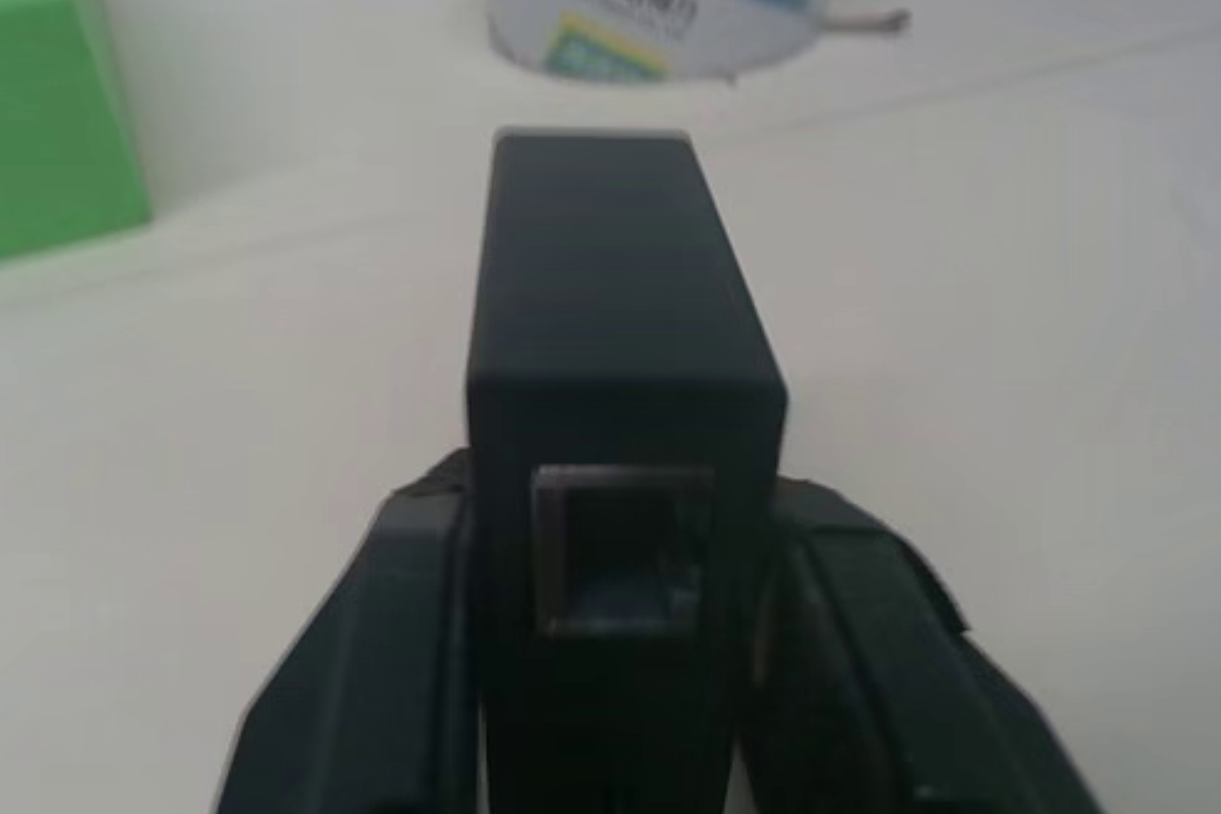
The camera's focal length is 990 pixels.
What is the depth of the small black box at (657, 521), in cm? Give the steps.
Physical size ≈ 2.1 cm
Edge pixels: (475, 521), (763, 521)
Apparent size = 763 - 475 = 288 px
Distance = focal length × physical size / apparent size = 990 × 2.1 / 288 = 7.2 cm
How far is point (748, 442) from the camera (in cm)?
6.8
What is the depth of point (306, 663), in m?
0.064
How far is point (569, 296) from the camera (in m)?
0.077
